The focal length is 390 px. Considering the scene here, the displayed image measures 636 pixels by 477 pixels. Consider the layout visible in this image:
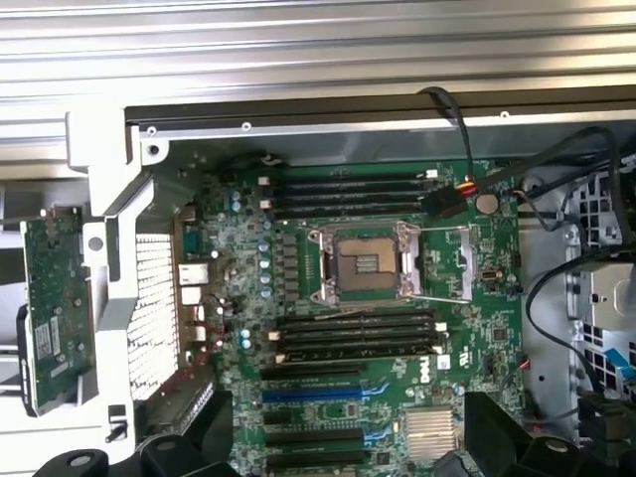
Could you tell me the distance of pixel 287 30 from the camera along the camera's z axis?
374 millimetres

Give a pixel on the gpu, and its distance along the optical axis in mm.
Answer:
[53,309], 307 mm

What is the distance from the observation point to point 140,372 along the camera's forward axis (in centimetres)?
22.9

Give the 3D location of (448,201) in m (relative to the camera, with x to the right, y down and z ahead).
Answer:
(0.074, -0.024, 0.219)

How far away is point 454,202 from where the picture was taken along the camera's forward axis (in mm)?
217

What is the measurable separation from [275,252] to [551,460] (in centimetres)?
28.2

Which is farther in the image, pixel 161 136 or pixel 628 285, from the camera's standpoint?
pixel 628 285

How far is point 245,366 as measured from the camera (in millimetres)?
357

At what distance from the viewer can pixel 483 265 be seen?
0.357 meters

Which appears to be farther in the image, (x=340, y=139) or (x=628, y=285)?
(x=628, y=285)

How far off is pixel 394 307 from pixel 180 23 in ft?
1.104

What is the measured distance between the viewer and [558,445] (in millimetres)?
96

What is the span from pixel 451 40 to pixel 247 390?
0.385 meters

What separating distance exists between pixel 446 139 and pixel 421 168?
0.078 meters

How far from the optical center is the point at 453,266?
0.357m

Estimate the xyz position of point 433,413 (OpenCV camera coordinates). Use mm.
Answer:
(106, 156, 354)

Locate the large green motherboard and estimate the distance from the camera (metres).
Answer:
[467,329], 0.358 metres

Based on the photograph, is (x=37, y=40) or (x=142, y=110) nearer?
(x=142, y=110)

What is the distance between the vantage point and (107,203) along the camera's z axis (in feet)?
0.682
